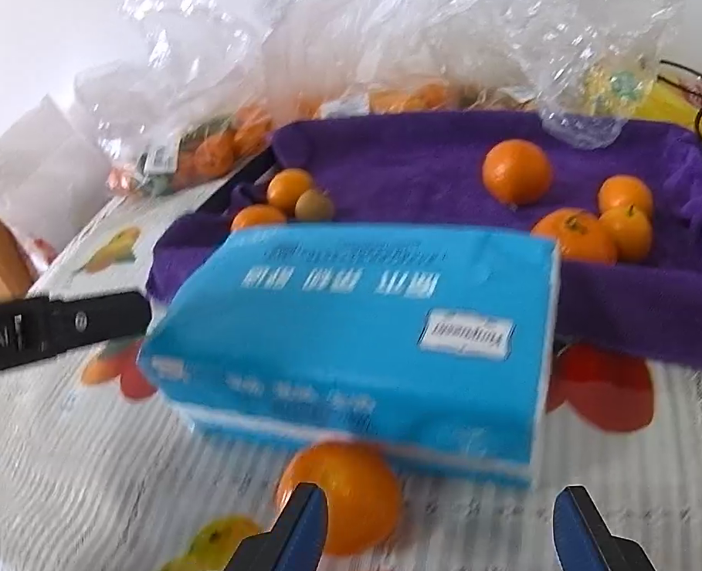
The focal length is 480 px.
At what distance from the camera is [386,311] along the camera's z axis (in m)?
0.152

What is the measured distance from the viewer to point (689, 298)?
6.23 inches

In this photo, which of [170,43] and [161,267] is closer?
[161,267]

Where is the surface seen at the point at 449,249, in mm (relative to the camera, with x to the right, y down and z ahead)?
(35, -13, 170)

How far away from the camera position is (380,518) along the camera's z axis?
5.43 inches

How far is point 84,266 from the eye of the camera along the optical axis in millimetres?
402

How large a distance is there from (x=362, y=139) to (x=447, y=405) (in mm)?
316

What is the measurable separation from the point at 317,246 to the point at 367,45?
0.257 m

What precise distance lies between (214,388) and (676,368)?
192 millimetres

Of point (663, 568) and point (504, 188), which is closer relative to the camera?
point (663, 568)

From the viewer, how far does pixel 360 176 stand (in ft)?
1.217

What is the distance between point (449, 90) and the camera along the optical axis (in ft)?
1.266

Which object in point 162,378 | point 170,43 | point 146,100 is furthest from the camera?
point 146,100

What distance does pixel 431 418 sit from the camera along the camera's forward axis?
0.434ft

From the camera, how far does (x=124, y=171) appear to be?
46.4 centimetres

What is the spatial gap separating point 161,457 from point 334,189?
0.232 m

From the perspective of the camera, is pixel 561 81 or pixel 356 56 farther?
pixel 356 56

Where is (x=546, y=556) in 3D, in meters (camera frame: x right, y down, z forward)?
(0.063, 0.088, 0.128)

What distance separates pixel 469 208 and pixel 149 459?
0.774 ft

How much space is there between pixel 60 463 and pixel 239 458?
0.122 m

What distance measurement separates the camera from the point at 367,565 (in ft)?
0.470

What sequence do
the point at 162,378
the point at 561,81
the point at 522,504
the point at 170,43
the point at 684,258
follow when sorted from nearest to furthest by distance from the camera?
the point at 522,504 < the point at 162,378 < the point at 684,258 < the point at 561,81 < the point at 170,43

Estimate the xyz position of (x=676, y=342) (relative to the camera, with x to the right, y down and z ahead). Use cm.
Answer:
(13.6, 2.0, 16.7)
